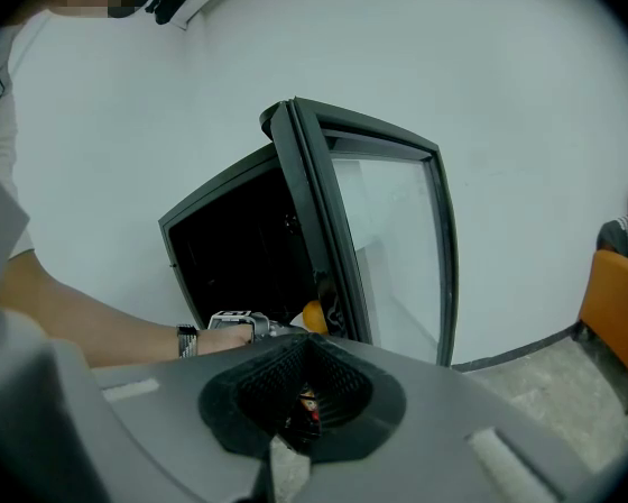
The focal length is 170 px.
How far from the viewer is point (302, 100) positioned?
11.1 centimetres

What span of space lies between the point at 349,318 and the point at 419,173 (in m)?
0.323

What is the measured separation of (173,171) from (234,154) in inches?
12.29

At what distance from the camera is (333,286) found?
0.461 ft

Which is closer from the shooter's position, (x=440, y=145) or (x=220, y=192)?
(x=220, y=192)

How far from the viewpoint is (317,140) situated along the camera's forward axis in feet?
0.389

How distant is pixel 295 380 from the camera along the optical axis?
0.284 feet

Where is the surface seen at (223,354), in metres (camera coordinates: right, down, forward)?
(-0.045, 0.052, 0.071)

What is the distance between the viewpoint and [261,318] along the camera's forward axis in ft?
0.927

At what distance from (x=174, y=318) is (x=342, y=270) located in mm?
742

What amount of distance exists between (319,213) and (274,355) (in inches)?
3.89

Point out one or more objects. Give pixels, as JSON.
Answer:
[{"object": "door", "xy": [388, 252]}]

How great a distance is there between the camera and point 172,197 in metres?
0.584

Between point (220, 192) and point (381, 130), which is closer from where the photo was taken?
point (381, 130)

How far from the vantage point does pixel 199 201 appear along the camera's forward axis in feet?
0.779

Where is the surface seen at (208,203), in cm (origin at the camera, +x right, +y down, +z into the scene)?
(-16.4, -7.5, 23.4)

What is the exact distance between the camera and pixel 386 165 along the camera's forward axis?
0.766ft

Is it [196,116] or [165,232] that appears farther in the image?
[196,116]
